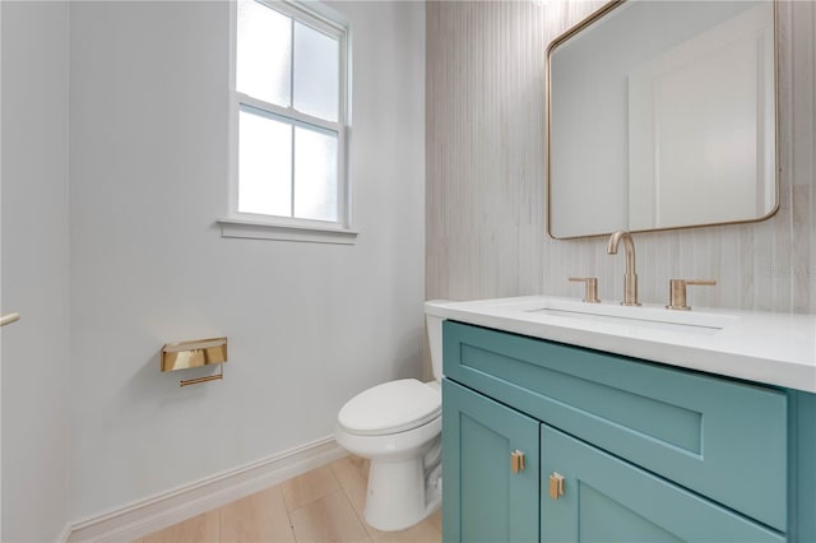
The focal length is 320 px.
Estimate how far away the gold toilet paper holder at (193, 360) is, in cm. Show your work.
Endpoints: (160, 365), (227, 357)
Real size ≈ 25.6 cm
Apparent size = √((227 − 160)² + (365 − 357)²) = 67 px
Distance from the camera = focal length × real size / apparent size = 320 × 25.6 / 67 = 122.3 cm
